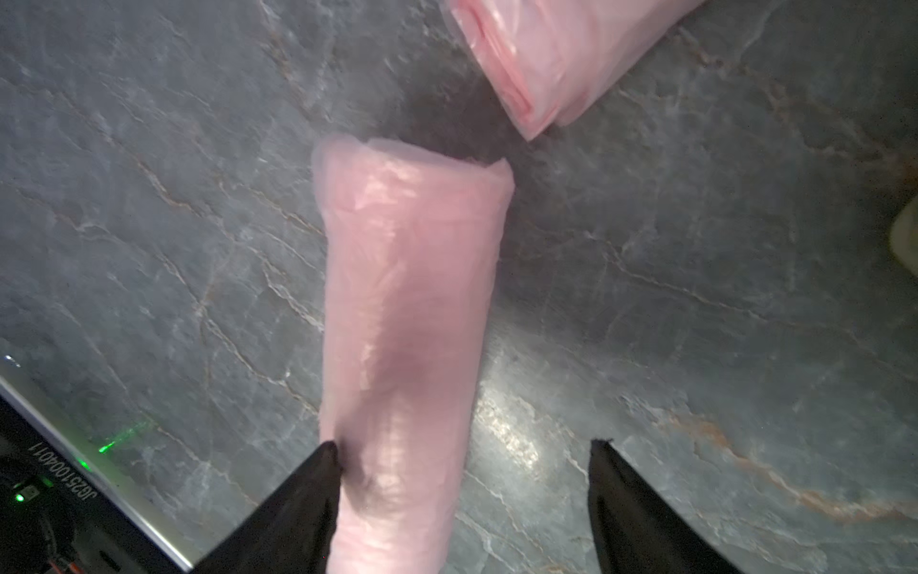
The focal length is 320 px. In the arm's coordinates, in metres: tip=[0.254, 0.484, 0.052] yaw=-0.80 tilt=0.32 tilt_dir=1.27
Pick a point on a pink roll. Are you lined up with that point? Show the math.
Pink roll: pixel (397, 497)
Where the gripper would land: (475, 395)
Offset right in the image ≈ -0.018 m
Offset up in the image ≈ -0.009 m
Image right, in the arm's axes = (cos(yaw), sin(yaw)) = (cos(-0.80), sin(-0.80)) = (0.697, -0.717)
Image up, in the arm's axes = (-sin(yaw), cos(yaw)) = (0.717, 0.697)
Move = offset right × image right + offset up × image up = -0.018 × (0.697, -0.717) + (-0.009) × (0.717, 0.697) = (-0.019, 0.007) m
Target = tip + move = (0.254, 0.484) + (-0.019, 0.007) = (0.235, 0.491) m
Distance to move = √((-0.019)² + 0.007²) = 0.02025 m
Lined up (within 0.02 m)? 0.02025 ≥ 0.02, so no
